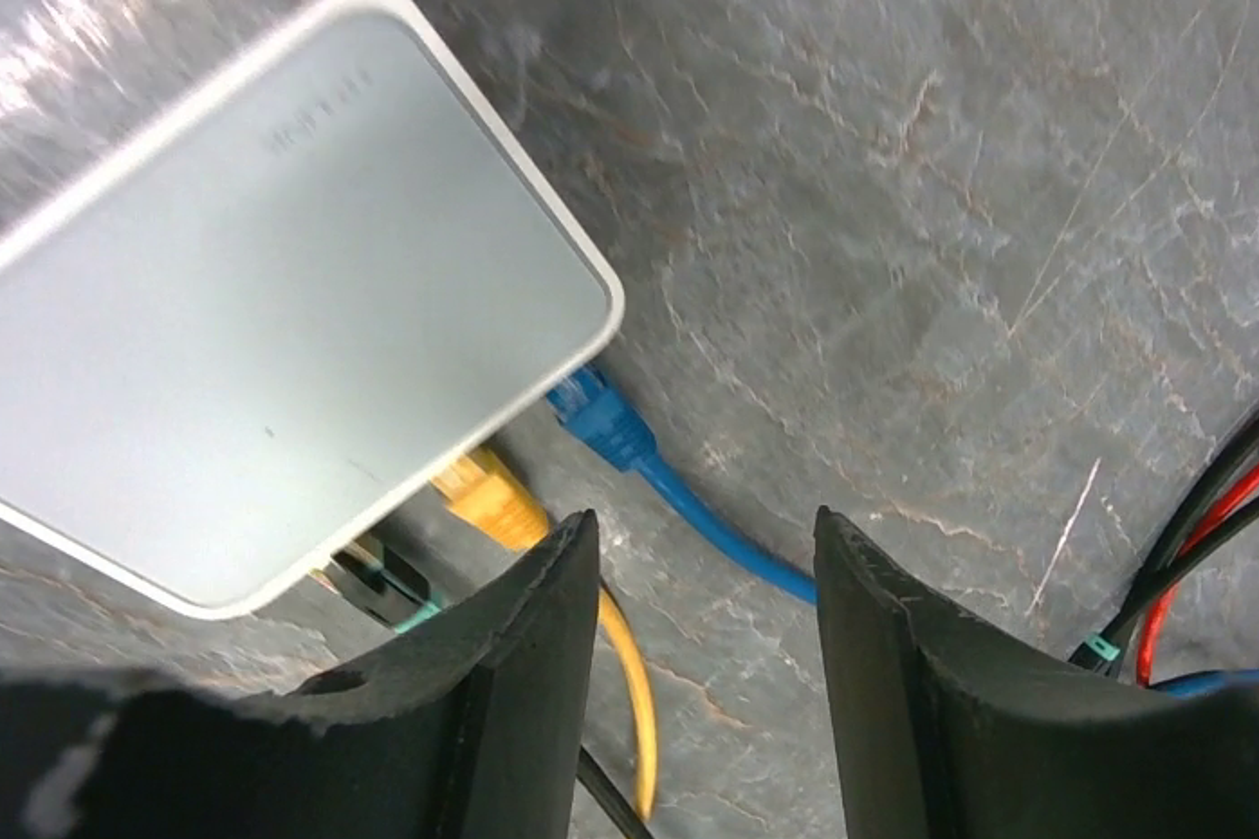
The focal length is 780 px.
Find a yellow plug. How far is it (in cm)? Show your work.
Position in the image: (489, 500)
Edges: (471, 522), (518, 480)
Apparent size = sqrt((518 - 471)^2 + (522 - 480)^2) = 63 px
True size ≈ 1.3 cm
Distance from the camera = focal length * true size / apparent size = 780 * 1.3 / 63 = 16.1 cm
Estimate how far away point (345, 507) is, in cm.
14.5
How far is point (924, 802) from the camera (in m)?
0.070
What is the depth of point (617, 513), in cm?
19.9
